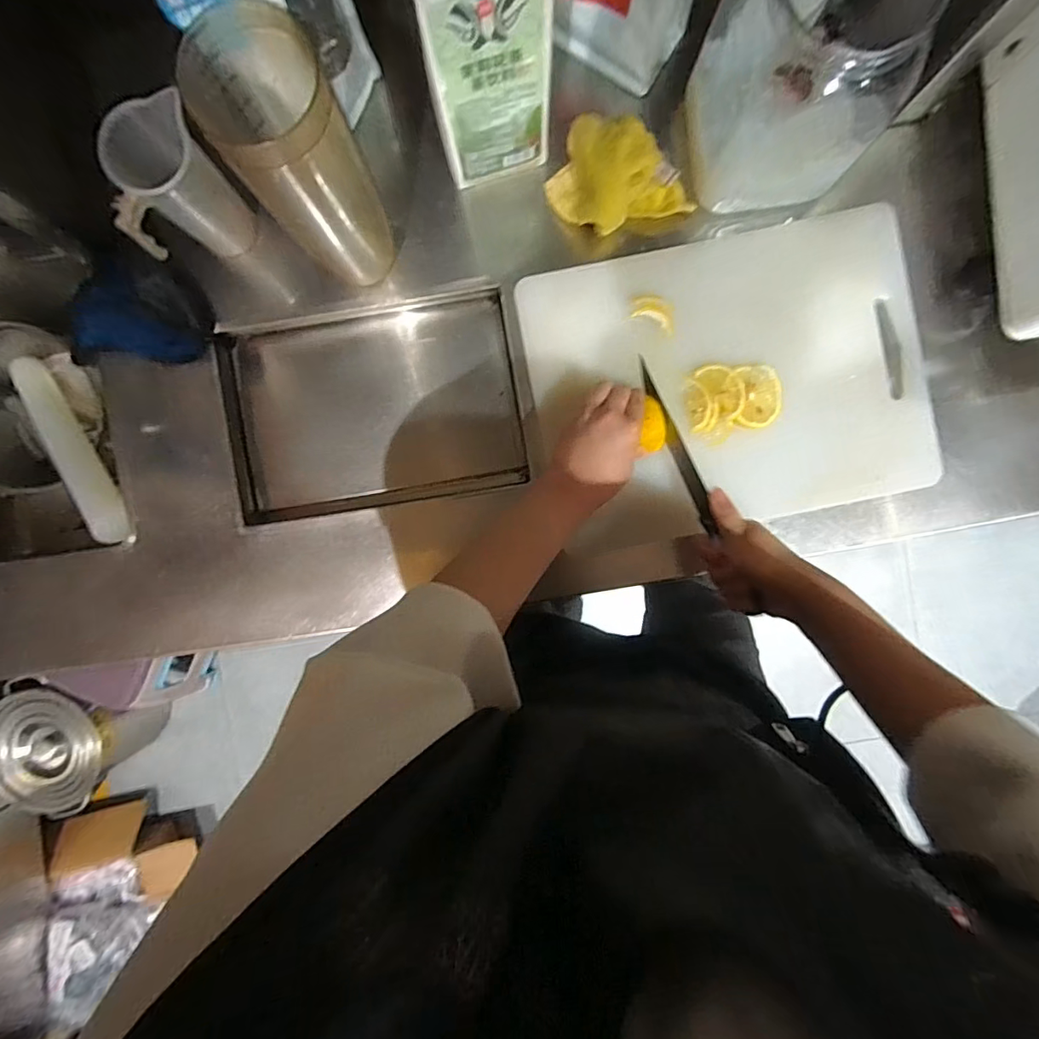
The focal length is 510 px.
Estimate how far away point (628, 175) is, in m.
0.456
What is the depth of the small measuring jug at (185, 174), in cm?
47.8
